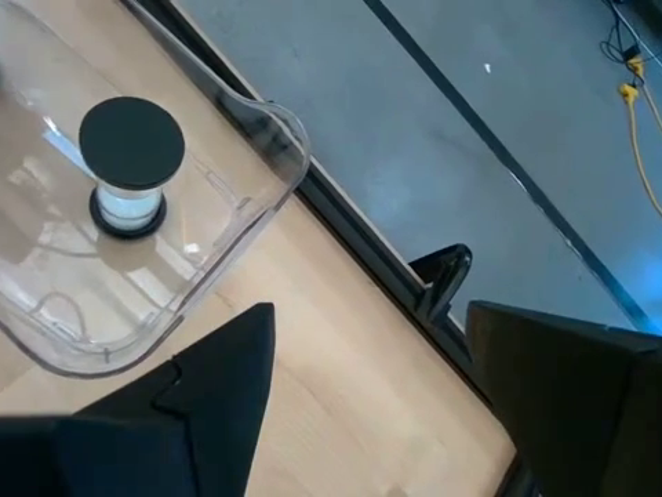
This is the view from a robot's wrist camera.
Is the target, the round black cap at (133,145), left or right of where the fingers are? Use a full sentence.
From the hand's current position, the round black cap at (133,145) is to the left.
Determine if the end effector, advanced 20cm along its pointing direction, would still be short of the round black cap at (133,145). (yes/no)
No.
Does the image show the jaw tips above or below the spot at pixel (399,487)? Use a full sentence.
The jaw tips appear above the spot at pixel (399,487) in the image.
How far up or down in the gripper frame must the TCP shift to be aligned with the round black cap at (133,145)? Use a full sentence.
To bring the jaws onto the round black cap at (133,145) vertically in the wrist view, the gripper should travel 2.6cm up.
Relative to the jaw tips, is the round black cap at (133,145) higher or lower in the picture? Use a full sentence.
In the picture, the round black cap at (133,145) appears higher than the jaw tips.
